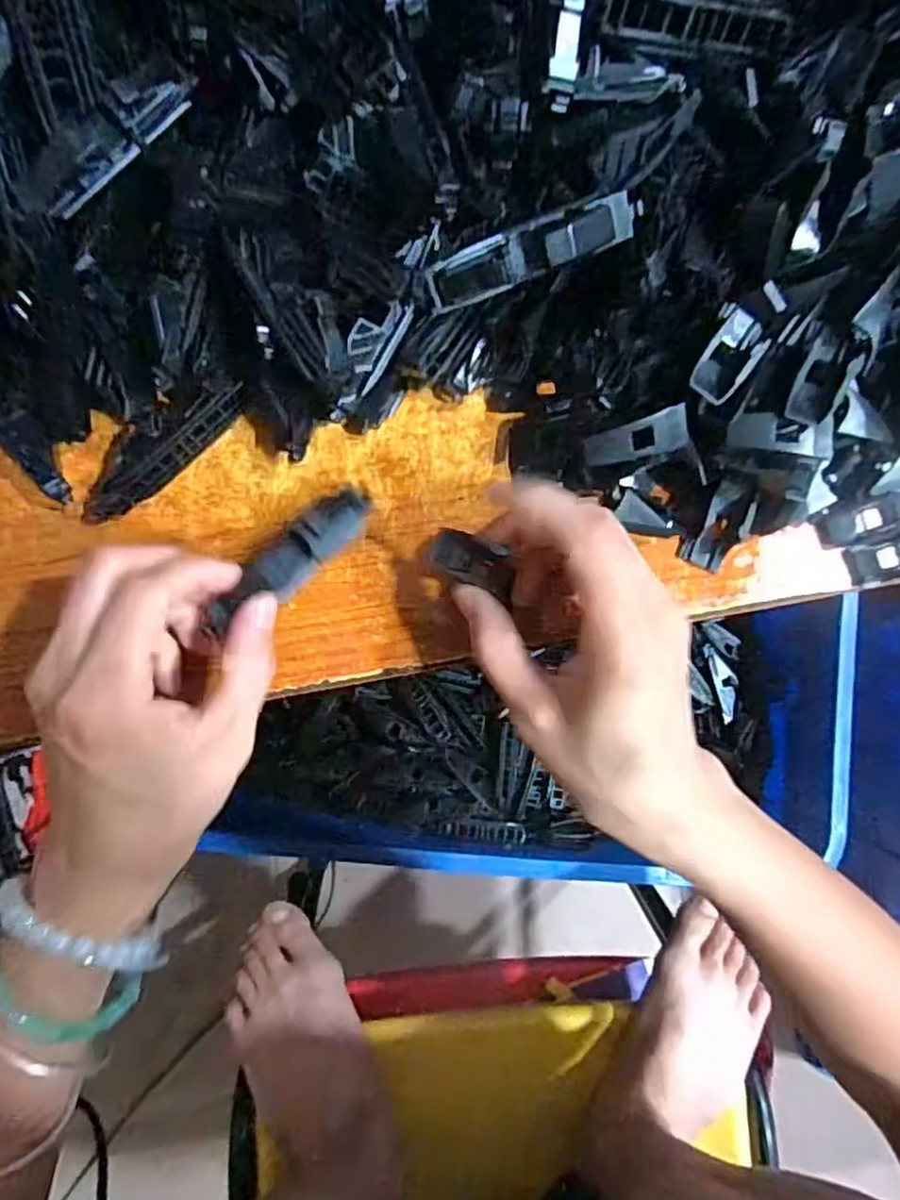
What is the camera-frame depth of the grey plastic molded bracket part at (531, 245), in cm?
24.3
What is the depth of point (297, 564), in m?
0.26
